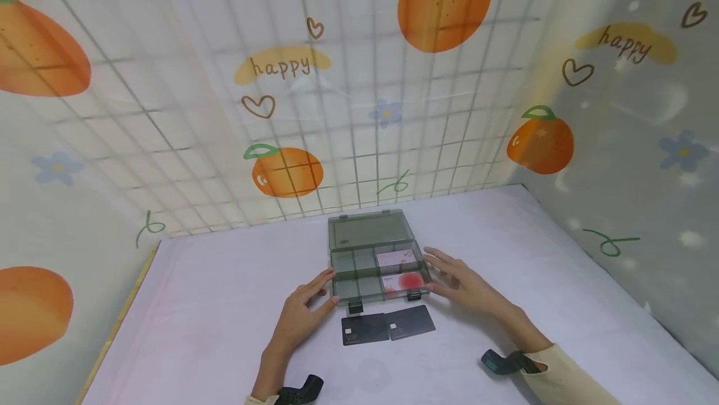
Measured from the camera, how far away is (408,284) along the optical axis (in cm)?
56.7

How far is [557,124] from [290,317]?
717 millimetres

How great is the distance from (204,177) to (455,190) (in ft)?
2.09

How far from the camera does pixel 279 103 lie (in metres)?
0.49

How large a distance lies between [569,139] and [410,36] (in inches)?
17.32

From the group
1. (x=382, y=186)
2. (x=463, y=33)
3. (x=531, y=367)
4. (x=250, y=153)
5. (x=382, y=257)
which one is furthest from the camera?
(x=382, y=186)

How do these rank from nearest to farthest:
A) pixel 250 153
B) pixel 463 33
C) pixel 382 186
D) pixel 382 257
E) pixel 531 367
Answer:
1. pixel 531 367
2. pixel 463 33
3. pixel 250 153
4. pixel 382 257
5. pixel 382 186

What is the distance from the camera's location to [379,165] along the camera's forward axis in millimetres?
649

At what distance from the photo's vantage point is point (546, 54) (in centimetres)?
51.9

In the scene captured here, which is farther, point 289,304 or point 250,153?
point 250,153

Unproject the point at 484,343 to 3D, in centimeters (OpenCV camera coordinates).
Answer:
(21.8, 27.8, 47.5)

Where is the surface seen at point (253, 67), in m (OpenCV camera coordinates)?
(-0.174, -0.240, 0.435)

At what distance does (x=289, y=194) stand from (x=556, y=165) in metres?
0.65

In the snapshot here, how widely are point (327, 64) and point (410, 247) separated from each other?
1.493ft

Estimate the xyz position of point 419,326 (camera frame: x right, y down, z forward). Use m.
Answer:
(0.108, 0.258, 0.504)

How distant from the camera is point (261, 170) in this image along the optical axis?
59.4 centimetres

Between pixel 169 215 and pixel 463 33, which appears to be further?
pixel 169 215

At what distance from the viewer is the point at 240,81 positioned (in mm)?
448

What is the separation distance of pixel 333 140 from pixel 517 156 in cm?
49.2

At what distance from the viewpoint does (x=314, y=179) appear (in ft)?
2.12

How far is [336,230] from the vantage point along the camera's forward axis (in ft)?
2.27

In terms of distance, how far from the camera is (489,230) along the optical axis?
65.3 cm
